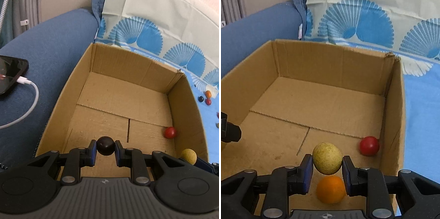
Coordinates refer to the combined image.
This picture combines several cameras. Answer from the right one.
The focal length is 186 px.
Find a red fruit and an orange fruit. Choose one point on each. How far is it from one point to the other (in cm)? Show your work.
Red fruit: at (369, 146), depth ≈ 27.9 cm
Orange fruit: at (331, 189), depth ≈ 21.5 cm
Offset across the image ≈ 7.5 cm
Depth offset = 27.9 − 21.5 = 6.4 cm
Distance = √(offset across the image² + depth offset²) = √(7.5² + 6.4²) = 9.9 cm
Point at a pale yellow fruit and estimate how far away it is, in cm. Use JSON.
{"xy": [327, 158], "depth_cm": 12.9}
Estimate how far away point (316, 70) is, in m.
0.40
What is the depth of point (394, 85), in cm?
30.6
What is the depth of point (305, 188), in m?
0.09
